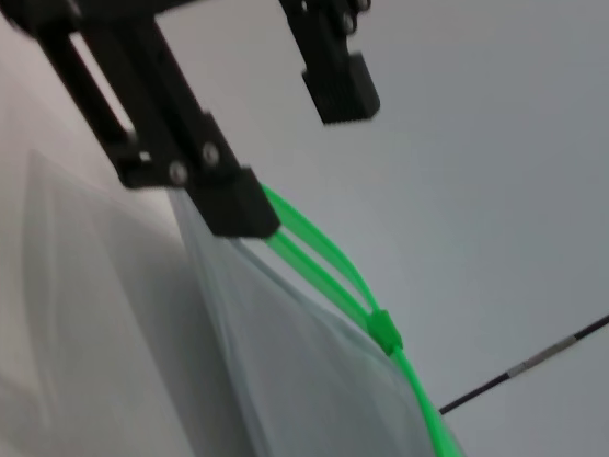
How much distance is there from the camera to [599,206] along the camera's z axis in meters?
0.396

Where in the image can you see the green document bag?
(298, 390)

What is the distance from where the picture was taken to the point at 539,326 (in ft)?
1.327

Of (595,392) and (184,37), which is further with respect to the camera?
(184,37)

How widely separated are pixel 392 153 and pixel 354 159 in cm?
2.9

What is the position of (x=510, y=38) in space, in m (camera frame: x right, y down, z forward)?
(0.137, -0.125, 0.439)

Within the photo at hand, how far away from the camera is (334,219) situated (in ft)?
1.567

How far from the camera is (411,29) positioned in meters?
0.466

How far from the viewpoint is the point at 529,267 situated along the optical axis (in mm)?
410

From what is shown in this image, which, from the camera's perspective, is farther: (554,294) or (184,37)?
(184,37)

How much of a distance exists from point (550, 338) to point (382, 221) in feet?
0.437

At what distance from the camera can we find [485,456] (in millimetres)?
414

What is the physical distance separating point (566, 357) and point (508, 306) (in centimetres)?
4.5

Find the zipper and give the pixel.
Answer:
(428, 413)

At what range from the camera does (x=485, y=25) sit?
44.9 centimetres

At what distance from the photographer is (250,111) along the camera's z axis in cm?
52.0

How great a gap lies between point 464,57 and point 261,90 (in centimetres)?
15.7

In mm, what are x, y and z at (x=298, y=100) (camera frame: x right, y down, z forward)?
(-4, -96, 501)
